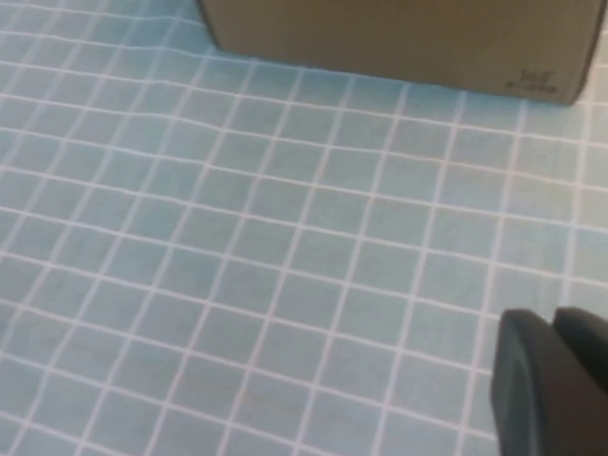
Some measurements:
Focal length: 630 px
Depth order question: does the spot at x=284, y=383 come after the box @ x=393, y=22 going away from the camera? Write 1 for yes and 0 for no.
0

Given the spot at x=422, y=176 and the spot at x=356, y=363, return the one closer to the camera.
The spot at x=356, y=363.

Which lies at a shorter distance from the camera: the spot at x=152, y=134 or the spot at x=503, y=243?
The spot at x=503, y=243.

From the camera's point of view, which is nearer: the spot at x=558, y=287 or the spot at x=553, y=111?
The spot at x=558, y=287.

